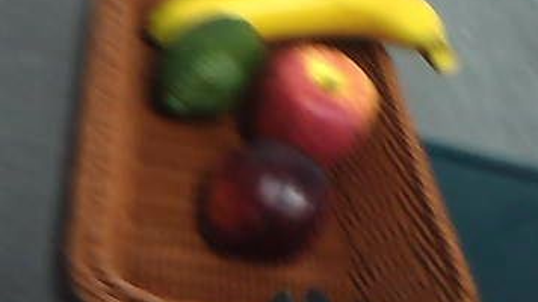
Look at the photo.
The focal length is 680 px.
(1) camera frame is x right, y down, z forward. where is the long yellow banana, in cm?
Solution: (-0.9, -9.3, 44.0)
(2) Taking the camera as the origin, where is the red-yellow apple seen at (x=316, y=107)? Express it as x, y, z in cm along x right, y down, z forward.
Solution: (0.9, -2.2, 37.5)
